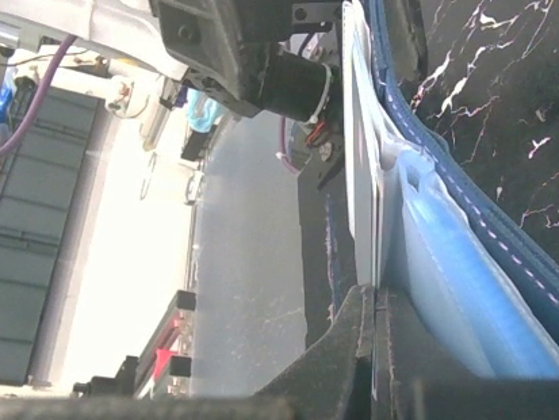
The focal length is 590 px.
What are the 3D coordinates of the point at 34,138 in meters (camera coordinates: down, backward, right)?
(-0.312, -2.815, -1.057)

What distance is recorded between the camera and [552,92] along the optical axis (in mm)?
294

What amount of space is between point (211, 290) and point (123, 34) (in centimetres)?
44.0

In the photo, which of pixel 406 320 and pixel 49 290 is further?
pixel 49 290

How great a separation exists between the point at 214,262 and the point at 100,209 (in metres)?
1.931

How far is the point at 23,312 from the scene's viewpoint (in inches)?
92.95

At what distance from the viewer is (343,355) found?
93 mm

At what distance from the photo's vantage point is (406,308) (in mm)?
118

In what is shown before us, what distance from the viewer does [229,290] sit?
78.6cm

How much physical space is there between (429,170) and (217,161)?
3.073 ft

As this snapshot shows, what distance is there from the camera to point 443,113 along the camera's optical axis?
396 mm

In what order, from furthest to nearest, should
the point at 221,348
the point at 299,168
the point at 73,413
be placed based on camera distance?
the point at 221,348, the point at 299,168, the point at 73,413

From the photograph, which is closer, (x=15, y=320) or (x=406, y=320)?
(x=406, y=320)

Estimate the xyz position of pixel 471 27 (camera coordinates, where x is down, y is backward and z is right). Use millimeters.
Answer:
(-125, -386, 131)

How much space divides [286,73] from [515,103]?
0.281 metres

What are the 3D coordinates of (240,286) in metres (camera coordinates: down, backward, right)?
(0.095, -0.746, -0.045)

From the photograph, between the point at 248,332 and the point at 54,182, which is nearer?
the point at 248,332

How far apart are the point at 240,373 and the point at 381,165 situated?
571 millimetres

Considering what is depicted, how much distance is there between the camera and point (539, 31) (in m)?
0.316

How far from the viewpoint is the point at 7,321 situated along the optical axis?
2.322 meters

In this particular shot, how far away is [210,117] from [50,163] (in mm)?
1988

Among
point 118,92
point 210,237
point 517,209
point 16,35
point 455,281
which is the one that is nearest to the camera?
point 455,281

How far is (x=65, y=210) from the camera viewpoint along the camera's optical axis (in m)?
2.656
